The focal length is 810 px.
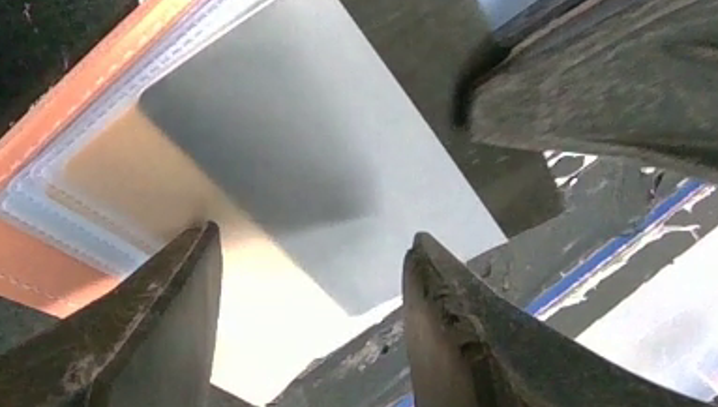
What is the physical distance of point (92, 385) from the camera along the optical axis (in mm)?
75

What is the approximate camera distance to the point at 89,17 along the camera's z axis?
0.114m

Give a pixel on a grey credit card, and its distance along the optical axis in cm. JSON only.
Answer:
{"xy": [323, 149], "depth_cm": 14.6}

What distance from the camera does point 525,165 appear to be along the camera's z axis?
0.164 meters

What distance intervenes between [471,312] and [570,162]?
155mm

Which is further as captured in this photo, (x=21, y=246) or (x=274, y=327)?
(x=274, y=327)

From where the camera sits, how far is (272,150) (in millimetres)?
142

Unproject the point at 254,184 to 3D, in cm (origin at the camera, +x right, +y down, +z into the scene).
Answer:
(-1.9, -0.4, 14.7)

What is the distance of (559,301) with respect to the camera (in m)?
0.309

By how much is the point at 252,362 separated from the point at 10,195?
3.43 inches

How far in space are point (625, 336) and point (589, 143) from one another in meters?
0.289

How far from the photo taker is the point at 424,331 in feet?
0.370

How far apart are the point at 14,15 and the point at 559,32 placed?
8.3 cm

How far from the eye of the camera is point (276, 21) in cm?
12.5

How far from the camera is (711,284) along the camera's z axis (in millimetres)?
443

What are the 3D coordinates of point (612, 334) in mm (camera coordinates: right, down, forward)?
(117, 60, 387)

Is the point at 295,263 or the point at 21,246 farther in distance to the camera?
the point at 295,263

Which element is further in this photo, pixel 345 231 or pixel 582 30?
pixel 345 231
